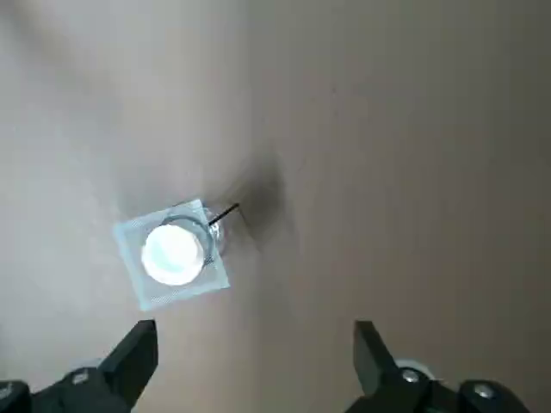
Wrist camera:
Query: Depth estimate for pixel (492, 243), please. Use meters. Number only.
Result: 0.556
Query: i need the depth for pixel (75, 303)
Use meters. Number only.
Result: 0.606
Query: From this vantage point, how far off is pixel (236, 92)? Use meters. Number only.
Result: 0.532
Query: Estimate how far pixel (492, 243) lies from pixel (240, 33) in the physical scene. Use meters. Number only.
Result: 0.536
Query: In this picture, how far from the camera is pixel (240, 33)? Use meters. Number only.
Result: 0.517
Query: Find the distance between pixel (254, 323) and the camera. Use meters. Number only.
Result: 0.597
